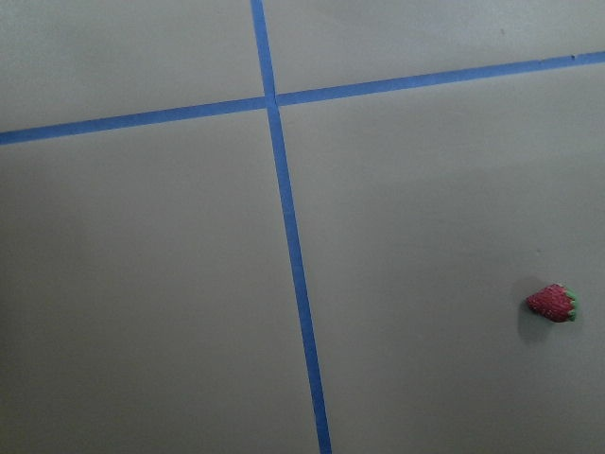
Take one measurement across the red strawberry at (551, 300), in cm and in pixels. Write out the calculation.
Physical span ≈ 2.8 cm
Edges: (551, 285), (551, 320)
Span in the image = 320 − 285 = 35 px
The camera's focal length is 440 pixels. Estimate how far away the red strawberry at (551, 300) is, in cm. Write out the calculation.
Depth = focal length × physical span / span in the image = 440 × 2.8 / 35 = 35.2 cm
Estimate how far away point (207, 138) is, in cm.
36.1
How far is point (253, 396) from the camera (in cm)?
36.1
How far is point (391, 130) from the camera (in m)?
0.370
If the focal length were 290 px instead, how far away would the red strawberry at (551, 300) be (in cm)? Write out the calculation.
Depth = focal length × physical span / span in the image = 290 × 2.8 / 35 = 23.2 cm
